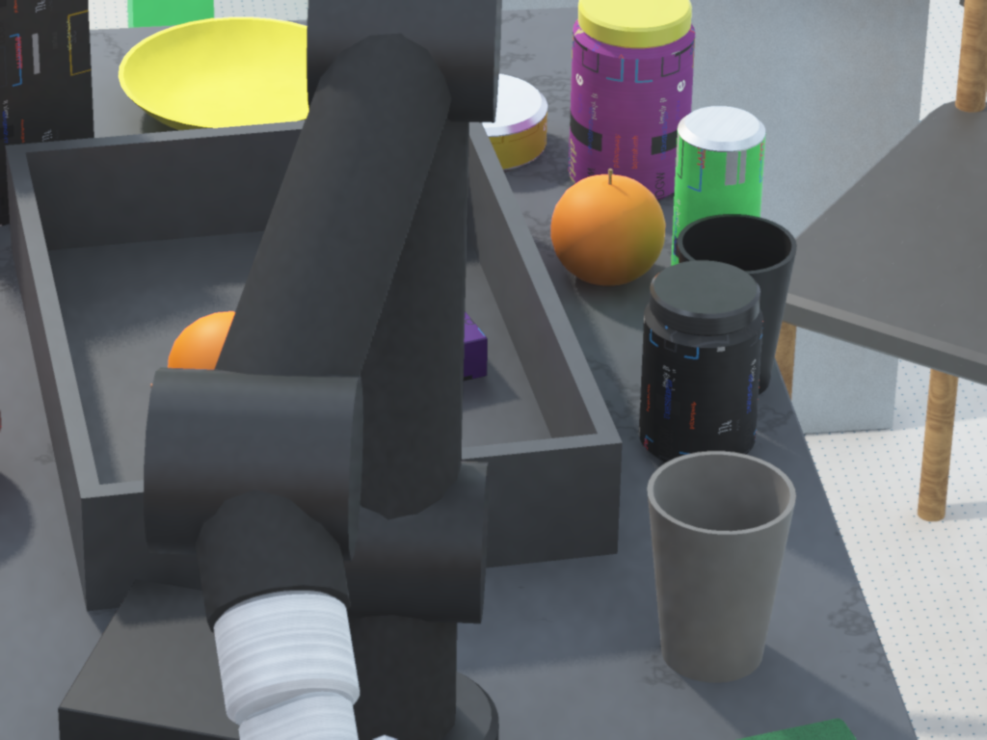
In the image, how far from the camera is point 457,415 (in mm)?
1854

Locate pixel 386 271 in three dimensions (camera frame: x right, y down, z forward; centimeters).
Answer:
(-4.8, -4.4, 169.7)

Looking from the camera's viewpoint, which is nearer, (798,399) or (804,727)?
(804,727)

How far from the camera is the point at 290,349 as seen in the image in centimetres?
164.2

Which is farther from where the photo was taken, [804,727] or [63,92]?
[63,92]

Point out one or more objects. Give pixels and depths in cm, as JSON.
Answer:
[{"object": "cup", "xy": [717, 560], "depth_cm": 198.4}]

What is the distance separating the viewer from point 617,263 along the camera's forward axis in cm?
235.3

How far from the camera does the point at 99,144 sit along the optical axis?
237.7cm

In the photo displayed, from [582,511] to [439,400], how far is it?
297 millimetres

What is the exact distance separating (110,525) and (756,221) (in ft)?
1.504

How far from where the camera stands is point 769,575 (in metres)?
2.006

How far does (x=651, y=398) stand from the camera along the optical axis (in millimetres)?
2198

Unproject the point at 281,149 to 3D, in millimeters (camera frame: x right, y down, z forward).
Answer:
(-134, -140, 2404)

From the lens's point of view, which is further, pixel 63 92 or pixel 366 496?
pixel 63 92

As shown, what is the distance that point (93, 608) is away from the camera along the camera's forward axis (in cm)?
208.3

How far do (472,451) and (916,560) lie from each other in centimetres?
167.3

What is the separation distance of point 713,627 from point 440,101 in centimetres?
39.5

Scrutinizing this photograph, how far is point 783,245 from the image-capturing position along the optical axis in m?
2.263
